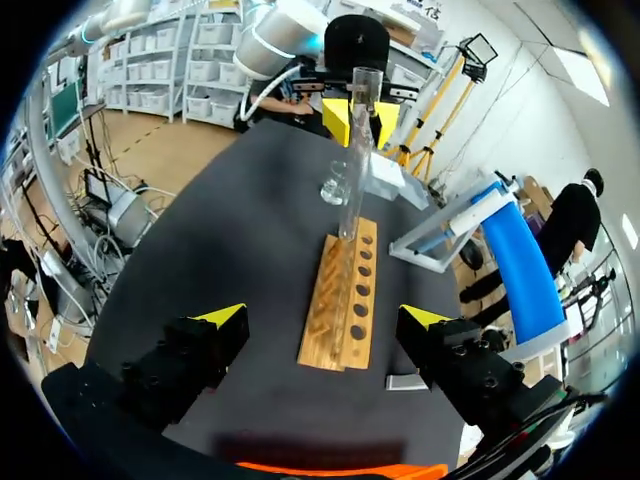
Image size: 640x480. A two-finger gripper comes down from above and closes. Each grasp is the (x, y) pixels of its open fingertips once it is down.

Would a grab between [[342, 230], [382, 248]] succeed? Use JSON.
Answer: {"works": false, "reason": "finger_hits_object"}

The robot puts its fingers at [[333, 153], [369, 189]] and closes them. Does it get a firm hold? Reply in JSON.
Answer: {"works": false, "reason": "off_balance"}

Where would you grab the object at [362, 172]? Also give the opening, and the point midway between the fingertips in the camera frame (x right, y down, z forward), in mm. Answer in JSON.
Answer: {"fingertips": [[321, 158], [392, 188]], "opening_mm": 66, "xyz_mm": [28, -50, 168]}

